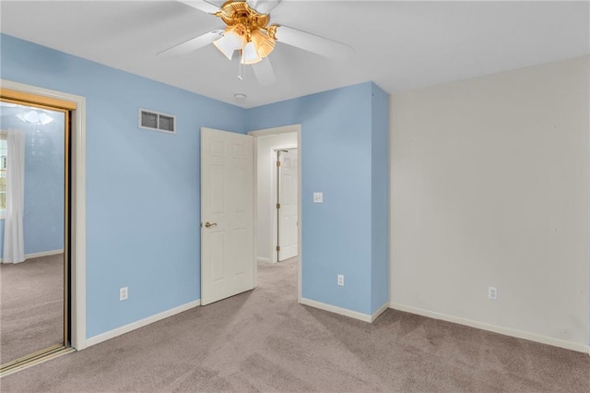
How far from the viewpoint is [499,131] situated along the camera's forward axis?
113 inches

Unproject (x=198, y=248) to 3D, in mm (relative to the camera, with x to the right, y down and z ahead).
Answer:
(-1090, 589, 3547)

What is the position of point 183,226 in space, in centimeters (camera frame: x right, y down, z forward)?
(-120, 32, 340)

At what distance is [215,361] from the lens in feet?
7.85

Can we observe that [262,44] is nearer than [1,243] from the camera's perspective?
Yes

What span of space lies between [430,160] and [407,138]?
1.10ft

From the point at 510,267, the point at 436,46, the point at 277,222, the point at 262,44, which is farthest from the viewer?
the point at 277,222

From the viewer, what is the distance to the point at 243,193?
3.96 metres

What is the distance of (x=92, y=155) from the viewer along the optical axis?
2641mm

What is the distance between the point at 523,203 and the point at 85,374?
374 centimetres

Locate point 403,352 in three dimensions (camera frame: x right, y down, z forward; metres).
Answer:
(0.87, 1.26, 2.52)

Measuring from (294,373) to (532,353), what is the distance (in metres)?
1.91

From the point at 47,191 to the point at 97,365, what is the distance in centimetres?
157

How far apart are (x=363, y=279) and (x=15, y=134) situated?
3.45 m

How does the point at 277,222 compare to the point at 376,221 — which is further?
the point at 277,222

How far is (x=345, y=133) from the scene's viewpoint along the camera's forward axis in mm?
3271

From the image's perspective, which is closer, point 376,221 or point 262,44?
point 262,44

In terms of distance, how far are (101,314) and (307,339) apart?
179 cm

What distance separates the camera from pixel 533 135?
2.72 meters

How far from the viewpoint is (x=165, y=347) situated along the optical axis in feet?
8.52

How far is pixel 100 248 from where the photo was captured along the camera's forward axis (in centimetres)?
269

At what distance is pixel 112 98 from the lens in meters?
2.77

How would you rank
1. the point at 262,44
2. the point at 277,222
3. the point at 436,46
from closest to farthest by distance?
1. the point at 262,44
2. the point at 436,46
3. the point at 277,222
